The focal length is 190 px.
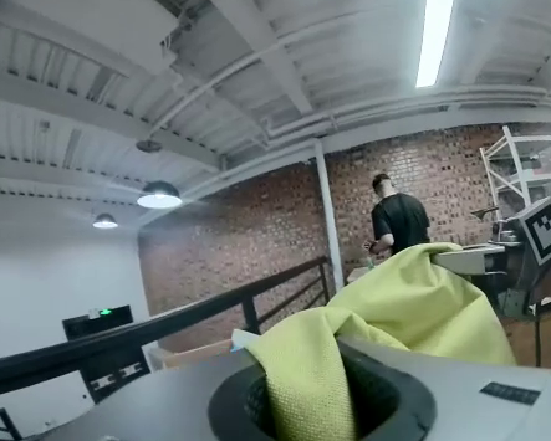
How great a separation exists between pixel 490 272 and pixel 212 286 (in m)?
3.862

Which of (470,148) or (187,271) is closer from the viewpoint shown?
(470,148)

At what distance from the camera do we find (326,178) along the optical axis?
233.7cm

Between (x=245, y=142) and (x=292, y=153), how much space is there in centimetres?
93.1

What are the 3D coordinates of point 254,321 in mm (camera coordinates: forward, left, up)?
(1025, 142, -583)

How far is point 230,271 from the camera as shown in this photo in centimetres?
325.3

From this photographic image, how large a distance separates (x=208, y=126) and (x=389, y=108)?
238.9 cm

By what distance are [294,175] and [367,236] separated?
1364mm

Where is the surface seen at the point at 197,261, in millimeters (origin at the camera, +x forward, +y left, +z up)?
(3736, 1596, -799)

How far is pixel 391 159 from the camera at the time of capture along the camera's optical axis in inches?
80.45

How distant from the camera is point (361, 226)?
2.180 metres

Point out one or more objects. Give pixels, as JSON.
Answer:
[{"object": "cloth", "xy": [316, 396]}]

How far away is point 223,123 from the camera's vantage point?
257.7 cm

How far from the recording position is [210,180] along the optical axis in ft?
11.123

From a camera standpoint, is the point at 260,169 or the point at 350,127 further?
the point at 260,169

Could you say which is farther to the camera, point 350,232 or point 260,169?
point 260,169

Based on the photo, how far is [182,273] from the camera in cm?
400.3

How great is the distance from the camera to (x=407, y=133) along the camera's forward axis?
1.930 m
